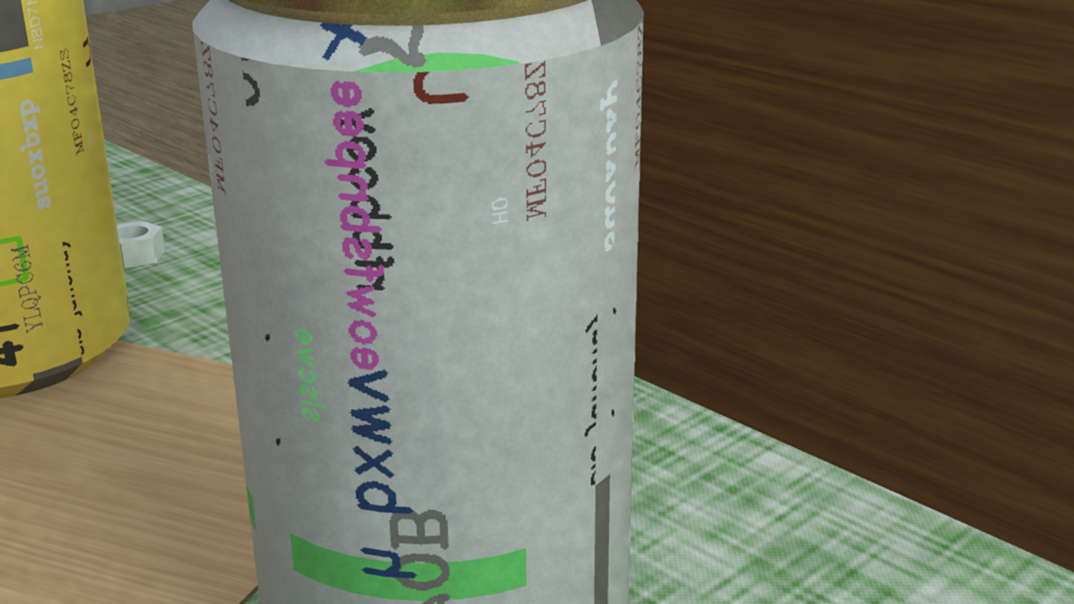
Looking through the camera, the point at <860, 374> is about 644mm away.
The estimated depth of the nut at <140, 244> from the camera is 411mm.
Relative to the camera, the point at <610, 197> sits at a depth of 201mm.
